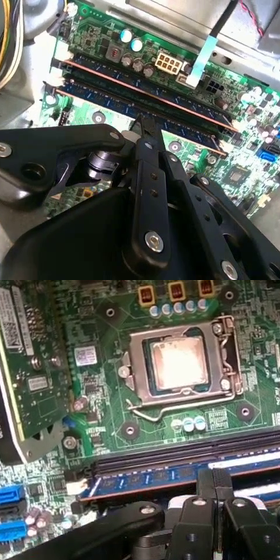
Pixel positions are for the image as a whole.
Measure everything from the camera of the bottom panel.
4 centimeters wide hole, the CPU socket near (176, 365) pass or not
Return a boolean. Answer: False
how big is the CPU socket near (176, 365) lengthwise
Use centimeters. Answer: 7.3 centimeters.
